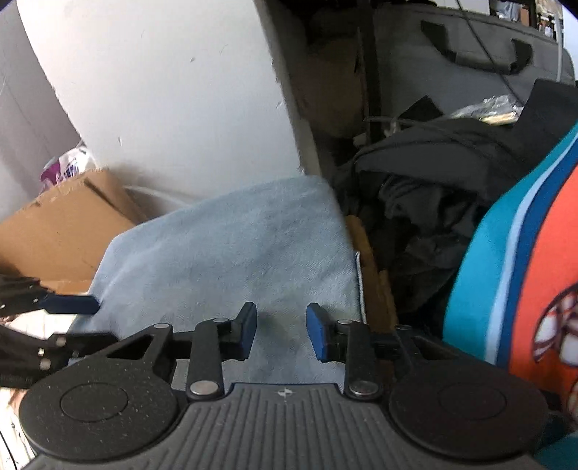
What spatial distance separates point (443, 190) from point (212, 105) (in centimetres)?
20.8

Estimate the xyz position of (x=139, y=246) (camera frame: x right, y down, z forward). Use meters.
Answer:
(-0.121, 0.008, 0.197)

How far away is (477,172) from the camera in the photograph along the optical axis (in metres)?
0.159

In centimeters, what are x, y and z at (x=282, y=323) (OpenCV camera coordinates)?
(-0.4, 4.6, 13.7)

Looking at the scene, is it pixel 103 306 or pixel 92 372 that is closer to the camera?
pixel 92 372

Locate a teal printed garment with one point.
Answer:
(508,271)

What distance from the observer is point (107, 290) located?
0.582 ft

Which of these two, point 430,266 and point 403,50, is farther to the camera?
point 403,50

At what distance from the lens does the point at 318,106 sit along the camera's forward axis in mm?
504

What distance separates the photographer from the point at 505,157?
0.511 ft

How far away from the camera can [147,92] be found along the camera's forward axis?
0.679 ft

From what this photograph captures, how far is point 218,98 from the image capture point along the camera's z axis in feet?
0.720

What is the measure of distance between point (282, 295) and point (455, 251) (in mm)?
128

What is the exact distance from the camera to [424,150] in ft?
0.594

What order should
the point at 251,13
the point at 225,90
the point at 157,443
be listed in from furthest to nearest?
the point at 225,90 > the point at 251,13 > the point at 157,443

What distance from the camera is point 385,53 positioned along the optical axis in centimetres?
36.2

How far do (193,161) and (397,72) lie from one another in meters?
0.361

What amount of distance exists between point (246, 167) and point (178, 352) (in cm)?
22.3
